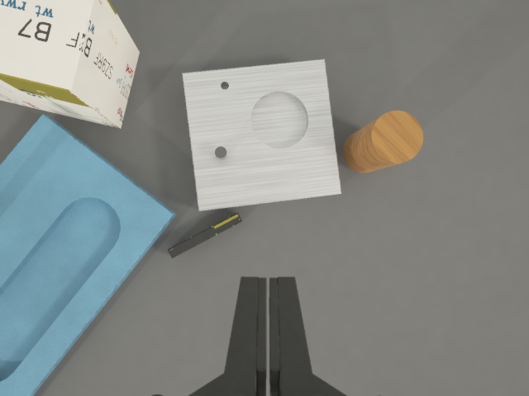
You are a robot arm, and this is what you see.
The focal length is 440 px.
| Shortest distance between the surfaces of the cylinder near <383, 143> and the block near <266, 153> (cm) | 1.2 centimetres |
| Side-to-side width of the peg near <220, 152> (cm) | 0.7 centimetres |
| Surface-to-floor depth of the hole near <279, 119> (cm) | 0.7 centimetres |
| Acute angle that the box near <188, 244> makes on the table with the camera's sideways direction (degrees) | 28 degrees |
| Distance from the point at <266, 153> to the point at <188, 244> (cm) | 7.8 centimetres |
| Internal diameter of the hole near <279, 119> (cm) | 3.7 centimetres |
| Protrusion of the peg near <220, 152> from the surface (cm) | 1.1 centimetres |
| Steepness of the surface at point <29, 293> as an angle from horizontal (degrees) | 0 degrees |
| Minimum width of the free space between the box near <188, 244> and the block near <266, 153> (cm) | 0.4 centimetres |
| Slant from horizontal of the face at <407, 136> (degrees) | 0 degrees |
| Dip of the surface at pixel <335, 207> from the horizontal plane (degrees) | 0 degrees |
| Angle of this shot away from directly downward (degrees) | 4 degrees |
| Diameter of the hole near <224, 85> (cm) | 0.5 centimetres |
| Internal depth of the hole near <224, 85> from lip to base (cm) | 0.9 centimetres |
